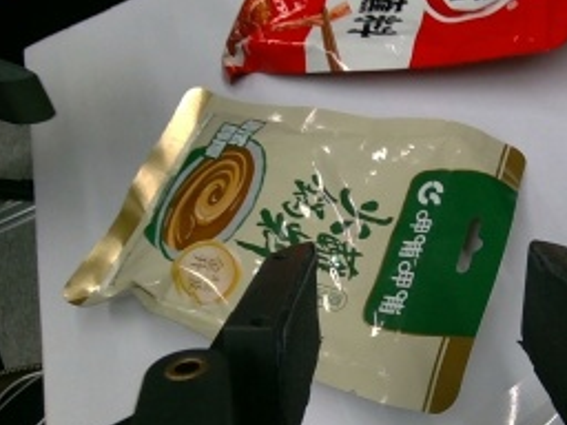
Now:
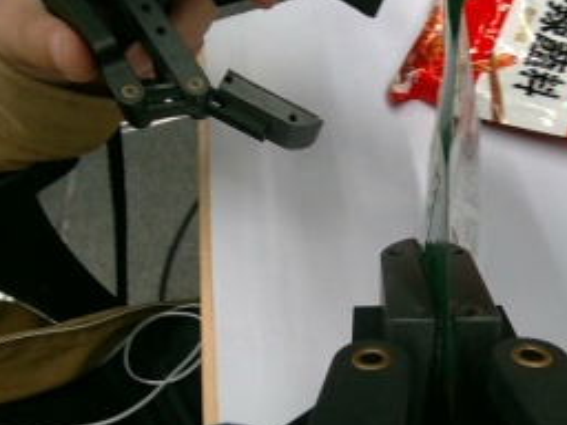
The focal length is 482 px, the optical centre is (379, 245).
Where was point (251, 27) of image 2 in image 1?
[76, 41]
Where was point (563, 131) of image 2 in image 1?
[405, 63]
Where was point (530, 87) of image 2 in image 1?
[365, 30]
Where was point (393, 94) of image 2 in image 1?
[226, 69]
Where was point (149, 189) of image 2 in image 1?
hidden
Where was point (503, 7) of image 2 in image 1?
out of view
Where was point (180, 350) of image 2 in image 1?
hidden
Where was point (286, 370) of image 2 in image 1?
[133, 392]
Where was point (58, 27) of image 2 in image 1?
out of view
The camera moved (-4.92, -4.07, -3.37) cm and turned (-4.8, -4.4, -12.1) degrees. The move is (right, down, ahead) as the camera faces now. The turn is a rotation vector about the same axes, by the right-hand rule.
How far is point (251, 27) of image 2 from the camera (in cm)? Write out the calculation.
Match in image 1: (76, 41)
Lens distortion: small
Corrected for the turn = (76, 41) rotated by (4.8, 4.4, 12.1) degrees = (166, -55)
Parallax in x = 166 − 251 = -85 px
Pixels from centre = 166 − 379 = -213 px
Depth = (focal length × move right − pixels from centre × move ahead) ÷ parallax = (482 × (-4.92) − (-213) × (-3.37)) ÷ (-85) = (-2371.44 − 717.81) ÷ (-85) = -3089.25 ÷ (-85) = 36.3 cm
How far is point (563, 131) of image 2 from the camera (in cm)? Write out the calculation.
Match in image 1: (405, 63)
Lens distortion: small
Corrected for the turn = (405, 63) rotated by (4.8, 4.4, 12.1) degrees = (488, 27)
Parallax in y = 27 − 131 = -104 px
Pixels from centre = 27 − 245 = -218 px
Depth = (focal length × move down − pixels from centre × move ahead) ÷ parallax = (482 × (-4.07) − (-218) × (-3.37)) ÷ (-104) = (-1961.74 − 734.66) ÷ (-104) = -2696.4 ÷ (-104) = 25.9 cm
